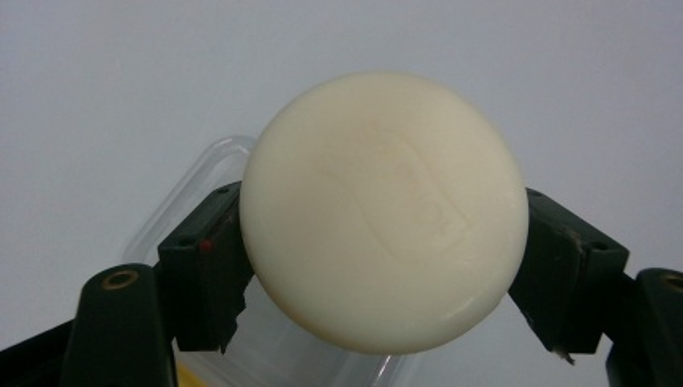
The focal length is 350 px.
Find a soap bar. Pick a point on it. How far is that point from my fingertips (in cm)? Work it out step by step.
Where the fingertips would meet: at (371, 216), depth ≈ 11.4 cm
Soap bar: at (385, 208), depth ≈ 6.9 cm
Ahead = object depth - fingertip depth = 6.9 - 11.4 = -4.5 cm
Right of the fingertips ≈ -0.1 cm
Down from the fingertips ≈ -0.5 cm
Straight-line distance = sqrt(ahead^2 + right^2 + down^2) = sqrt((-4.5)^2 + (-0.1)^2 + (-0.5)^2) = 4.5 cm
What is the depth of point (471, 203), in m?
0.07
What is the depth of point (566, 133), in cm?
19.4
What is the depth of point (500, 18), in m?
0.22
